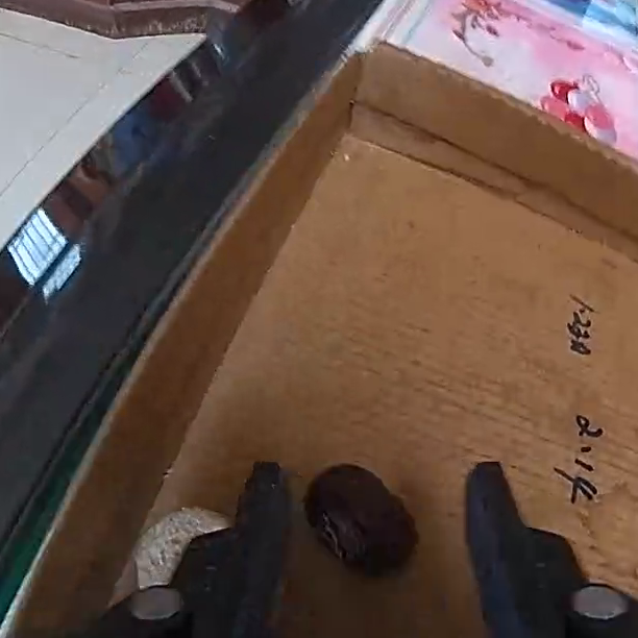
Q: In camera terms, the target is the shallow cardboard box at pixel column 413, row 266: what left/right, up/down and forward/back move should the dark wrinkled date at pixel column 356, row 515 make to get there? Measure in mm.
A: 16 mm to the right / 60 mm up / 61 mm forward
Q: Is the dark wrinkled date less than 10 mm in width?
A: no
